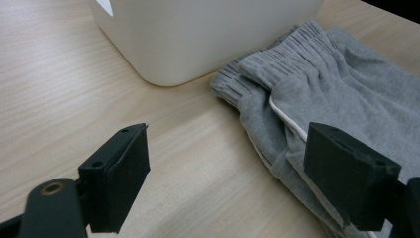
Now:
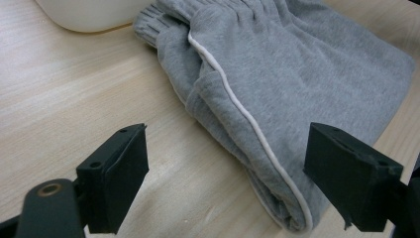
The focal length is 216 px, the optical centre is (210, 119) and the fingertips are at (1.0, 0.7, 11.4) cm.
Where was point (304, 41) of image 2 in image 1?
[364, 95]
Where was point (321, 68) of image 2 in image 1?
[386, 126]
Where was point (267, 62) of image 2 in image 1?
[334, 121]
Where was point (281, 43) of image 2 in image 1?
[344, 99]
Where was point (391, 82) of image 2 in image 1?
out of view
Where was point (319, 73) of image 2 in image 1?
[384, 131]
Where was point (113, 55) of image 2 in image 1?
[192, 108]
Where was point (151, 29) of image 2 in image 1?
[231, 90]
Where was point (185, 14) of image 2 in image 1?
[267, 82]
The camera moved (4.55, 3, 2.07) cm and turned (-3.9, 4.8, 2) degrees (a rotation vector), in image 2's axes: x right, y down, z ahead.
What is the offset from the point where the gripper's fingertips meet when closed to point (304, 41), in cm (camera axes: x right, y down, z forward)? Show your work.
Same point in image 1: (364, 95)
Lens distortion: small
Without the rotation = (364, 95) rotated by (3.9, -4.8, -2) degrees = (338, 77)
Parallax in y = 77 - 41 = 36 px
Pixels from centre = 77 - 119 = -42 px
Depth = (focal length * move down - pixels from centre * move ahead) / parallax = (216 * 3 - (-42) * 2.07) / 36 = (648 - (-86.94)) / 36 = 734.94 / 36 = 20.4 cm
Right of the camera = (x - centre x) * depth / focal length = (304 - 210) * 20.4 / 216 = 8.9 cm
Down from the camera = (y - centre y) * depth / focal length = (41 - 119) * 20.4 / 216 = -7.4 cm
From the fingertips = (right, down, depth) - fingertips = (8.9, -7.4, 20.4) - (1.0, 0.7, 11.4) = (7.9, -8.1, 9.0) cm
Would closing now pinch that exact spot? no
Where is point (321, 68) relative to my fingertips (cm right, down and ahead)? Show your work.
Same point in image 1: (386, 126)
Lens distortion: small
Without the rotation = (386, 126) rotated by (3.9, -4.8, -2) degrees = (358, 106)
Parallax in y = 106 - 68 = 38 px
Pixels from centre = 106 - 119 = -13 px
Depth = (focal length * move down - pixels from centre * move ahead) / parallax = (216 * 3 - (-13) * 2.07) / 38 = (648 - (-26.91)) / 38 = 674.91 / 38 = 17.8 cm
Right of the camera ~ 9.3 cm
Down from the camera ~ -4.2 cm
From the fingertips = (right, down, depth) - fingertips = (9.3, -4.2, 17.8) - (1.0, 0.7, 11.4) = (8.3, -4.9, 6.4) cm
Would closing now pinch that exact spot? no
